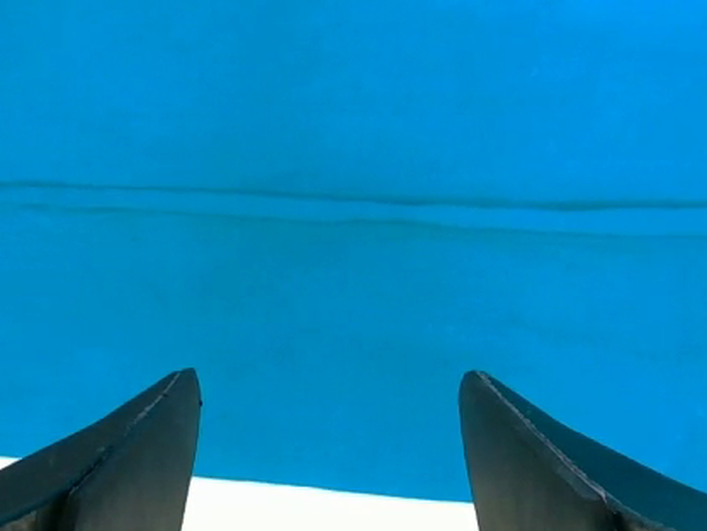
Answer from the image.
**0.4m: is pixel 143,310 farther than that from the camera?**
No.

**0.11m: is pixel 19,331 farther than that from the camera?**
Yes.

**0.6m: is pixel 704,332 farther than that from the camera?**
No.

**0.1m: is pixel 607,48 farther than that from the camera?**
Yes.

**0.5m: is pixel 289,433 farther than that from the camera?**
No.

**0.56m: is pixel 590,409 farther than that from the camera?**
No.

